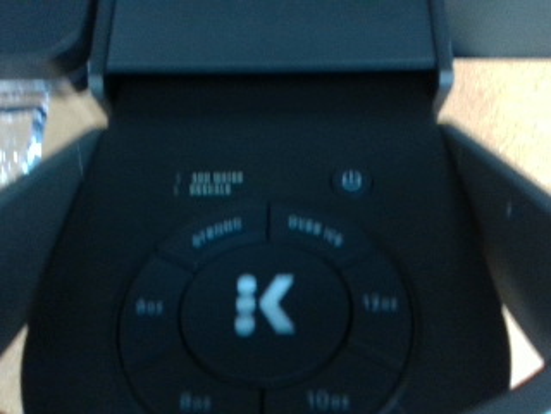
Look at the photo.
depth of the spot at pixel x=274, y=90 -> 173 mm
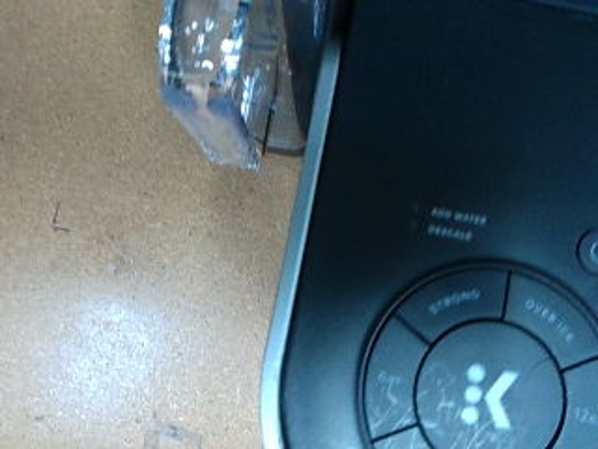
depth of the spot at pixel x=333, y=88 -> 160 mm
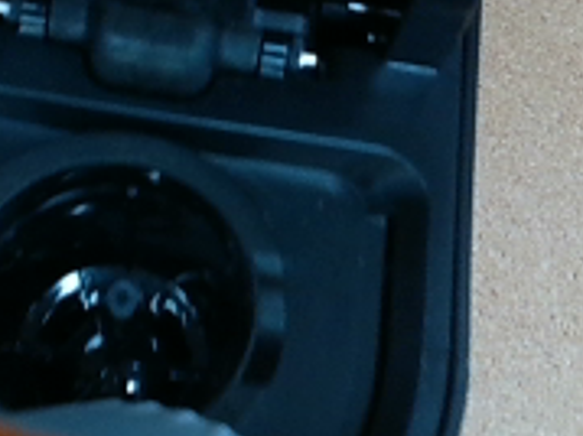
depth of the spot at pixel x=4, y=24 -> 175 mm
